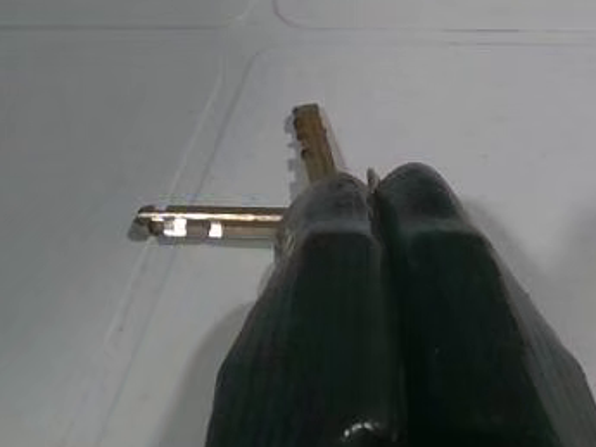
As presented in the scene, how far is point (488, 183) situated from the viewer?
123mm

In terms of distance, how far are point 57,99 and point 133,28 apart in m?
0.026

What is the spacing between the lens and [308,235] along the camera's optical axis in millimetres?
84

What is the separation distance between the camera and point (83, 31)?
15.6 cm

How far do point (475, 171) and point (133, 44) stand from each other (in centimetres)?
8.0

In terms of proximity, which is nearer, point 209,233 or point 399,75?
point 209,233

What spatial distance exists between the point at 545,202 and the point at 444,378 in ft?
0.219

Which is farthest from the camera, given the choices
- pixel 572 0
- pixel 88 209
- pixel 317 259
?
pixel 572 0

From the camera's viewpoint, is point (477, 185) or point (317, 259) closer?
point (317, 259)

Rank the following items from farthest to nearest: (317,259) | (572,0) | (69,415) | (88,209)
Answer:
(572,0), (88,209), (69,415), (317,259)

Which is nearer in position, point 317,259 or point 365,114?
point 317,259

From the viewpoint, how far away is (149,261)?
0.118 meters

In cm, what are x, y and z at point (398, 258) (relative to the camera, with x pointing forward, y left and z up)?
(7.6, -1.1, -0.4)

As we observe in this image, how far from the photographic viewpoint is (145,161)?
0.433ft

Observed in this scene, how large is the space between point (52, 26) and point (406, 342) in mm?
126

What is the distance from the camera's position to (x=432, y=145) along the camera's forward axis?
129mm

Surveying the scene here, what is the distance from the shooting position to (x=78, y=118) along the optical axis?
0.140 metres

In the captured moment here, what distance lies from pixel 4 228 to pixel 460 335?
3.55 inches

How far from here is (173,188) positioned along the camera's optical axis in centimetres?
12.8

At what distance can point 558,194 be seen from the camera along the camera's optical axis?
120 mm

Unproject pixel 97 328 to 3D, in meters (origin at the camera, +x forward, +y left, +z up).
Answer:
(0.112, 0.031, -0.016)

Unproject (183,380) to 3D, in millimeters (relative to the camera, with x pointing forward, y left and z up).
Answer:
(105, 17, -23)
